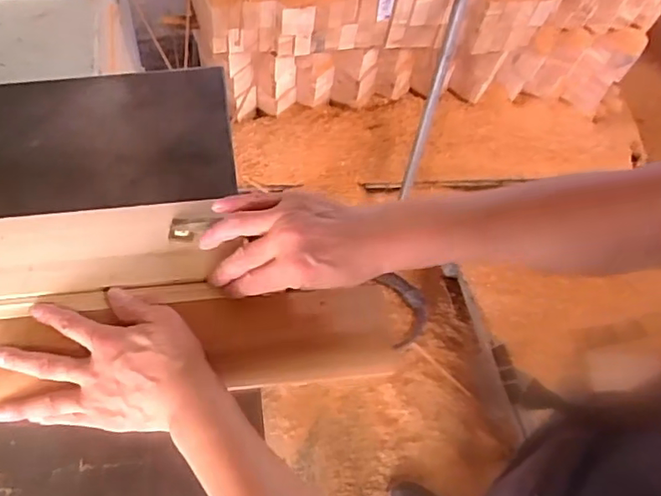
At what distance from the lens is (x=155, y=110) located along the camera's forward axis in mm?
604

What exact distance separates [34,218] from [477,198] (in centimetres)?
39.8

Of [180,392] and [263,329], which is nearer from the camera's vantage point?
[180,392]

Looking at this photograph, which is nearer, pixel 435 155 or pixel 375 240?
pixel 375 240

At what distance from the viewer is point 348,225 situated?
0.468 meters

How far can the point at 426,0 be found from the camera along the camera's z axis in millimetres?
1163

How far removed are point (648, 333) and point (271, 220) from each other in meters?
1.123

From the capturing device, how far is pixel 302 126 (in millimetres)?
1425

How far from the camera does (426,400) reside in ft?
4.698

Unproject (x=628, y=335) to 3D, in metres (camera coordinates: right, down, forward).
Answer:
(0.636, 0.188, 1.310)

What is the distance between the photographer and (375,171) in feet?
4.850

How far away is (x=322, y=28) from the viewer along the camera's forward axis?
1194mm

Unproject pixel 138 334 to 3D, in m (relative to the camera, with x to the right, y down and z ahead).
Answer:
(-0.155, 0.070, 0.447)

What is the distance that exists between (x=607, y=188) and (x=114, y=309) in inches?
16.30

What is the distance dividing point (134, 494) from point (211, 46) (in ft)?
3.330

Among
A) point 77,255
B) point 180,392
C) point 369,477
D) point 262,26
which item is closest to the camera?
point 180,392

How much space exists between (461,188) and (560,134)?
0.273 meters

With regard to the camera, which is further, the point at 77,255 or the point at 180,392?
the point at 77,255

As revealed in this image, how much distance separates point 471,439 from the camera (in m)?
1.396

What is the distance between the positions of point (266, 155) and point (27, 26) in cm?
61.2

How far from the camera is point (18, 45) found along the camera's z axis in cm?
95.3

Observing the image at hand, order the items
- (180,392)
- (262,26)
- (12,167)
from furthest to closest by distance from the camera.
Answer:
(262,26), (12,167), (180,392)

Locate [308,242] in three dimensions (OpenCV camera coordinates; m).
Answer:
(-0.018, -0.004, 0.451)
